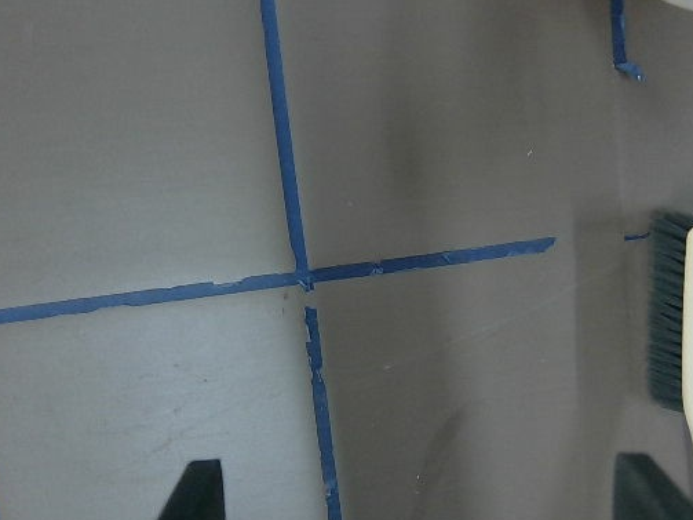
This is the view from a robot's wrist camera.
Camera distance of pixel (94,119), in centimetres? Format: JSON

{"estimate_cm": 42.9}

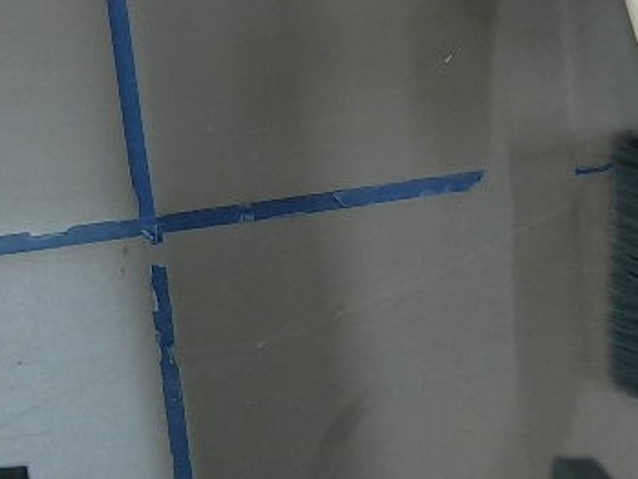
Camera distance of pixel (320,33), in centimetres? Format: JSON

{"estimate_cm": 44.6}

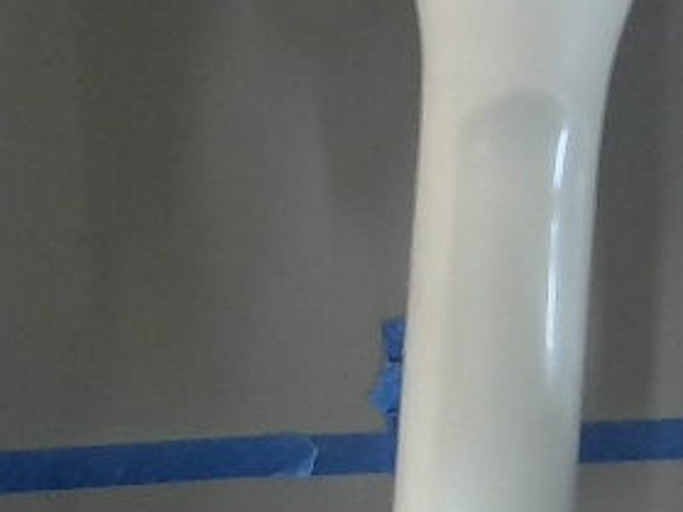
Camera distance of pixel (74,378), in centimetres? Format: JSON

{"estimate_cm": 22.4}

